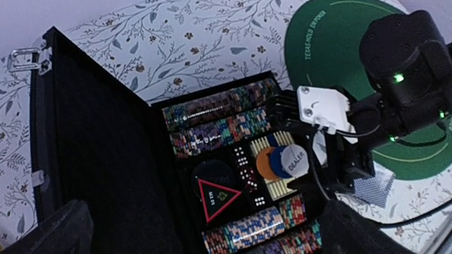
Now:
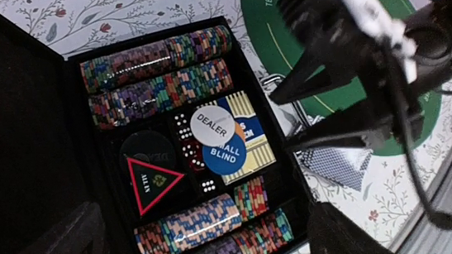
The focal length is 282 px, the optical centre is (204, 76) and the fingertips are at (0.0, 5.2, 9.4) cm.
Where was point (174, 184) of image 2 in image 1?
[233, 198]
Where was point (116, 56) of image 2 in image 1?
[189, 104]
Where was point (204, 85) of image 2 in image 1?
[256, 125]
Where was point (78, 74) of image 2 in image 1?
[161, 117]
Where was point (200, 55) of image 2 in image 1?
[253, 102]
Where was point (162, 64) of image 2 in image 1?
[224, 109]
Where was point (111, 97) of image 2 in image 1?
[187, 133]
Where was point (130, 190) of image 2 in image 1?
[200, 203]
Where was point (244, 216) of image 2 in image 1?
[286, 223]
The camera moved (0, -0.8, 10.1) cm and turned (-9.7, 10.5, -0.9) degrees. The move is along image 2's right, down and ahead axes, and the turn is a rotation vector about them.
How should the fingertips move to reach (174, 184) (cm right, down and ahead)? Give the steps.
In image 1: (233, 198)
Lens distortion: too large to triangulate
Depth ≈ 27.2 cm
Right of the camera ≈ -3.1 cm
Down from the camera ≈ 10.9 cm
Offset = (right, down, depth) − fingertips = (-3.1, 10.9, 27.2) − (0.0, 5.2, 9.4) = (-3.1, 5.7, 17.8) cm
Between the fingers? no
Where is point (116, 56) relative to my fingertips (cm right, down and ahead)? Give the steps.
In image 1: (189, 104)
Lens distortion: too large to triangulate
Depth ≈ 29.8 cm
Right of the camera ≈ -9.7 cm
Down from the camera ≈ -2.2 cm
Offset = (right, down, depth) − fingertips = (-9.7, -2.2, 29.8) − (0.0, 5.2, 9.4) = (-9.7, -7.4, 20.4) cm
Between the fingers? no
